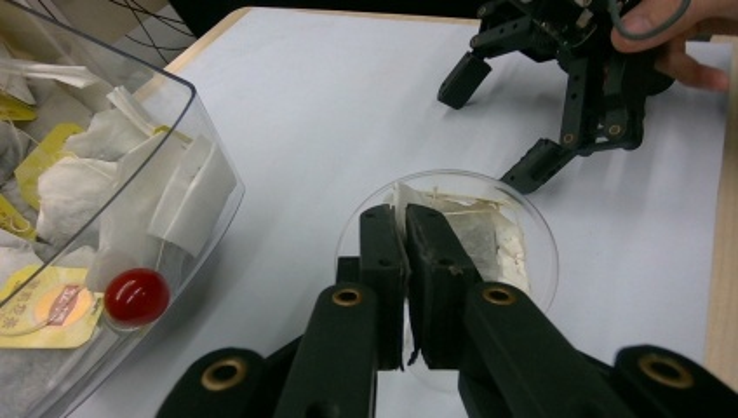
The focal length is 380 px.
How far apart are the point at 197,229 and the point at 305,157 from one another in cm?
17.4

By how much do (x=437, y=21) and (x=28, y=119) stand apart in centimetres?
34.9

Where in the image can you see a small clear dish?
[543,253]

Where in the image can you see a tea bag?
(491, 235)

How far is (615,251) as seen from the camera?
20.9 centimetres

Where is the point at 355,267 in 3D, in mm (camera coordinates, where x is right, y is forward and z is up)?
(-3, 92, -14)

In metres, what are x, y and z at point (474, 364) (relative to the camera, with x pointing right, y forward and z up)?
(0.020, 0.074, -0.030)

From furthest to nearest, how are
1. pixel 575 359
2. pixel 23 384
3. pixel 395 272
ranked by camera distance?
pixel 23 384, pixel 395 272, pixel 575 359

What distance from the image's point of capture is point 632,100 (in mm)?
188

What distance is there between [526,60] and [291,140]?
0.213 metres

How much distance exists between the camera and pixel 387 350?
8.0 cm

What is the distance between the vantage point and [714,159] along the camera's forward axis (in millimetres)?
231

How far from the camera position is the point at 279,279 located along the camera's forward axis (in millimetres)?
244

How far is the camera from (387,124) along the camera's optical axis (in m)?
0.310

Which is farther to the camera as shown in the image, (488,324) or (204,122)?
(204,122)

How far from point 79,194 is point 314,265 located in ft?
0.432

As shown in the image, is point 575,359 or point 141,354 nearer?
point 575,359

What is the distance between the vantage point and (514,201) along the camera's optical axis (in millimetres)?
240

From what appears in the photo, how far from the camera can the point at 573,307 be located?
19.6 cm
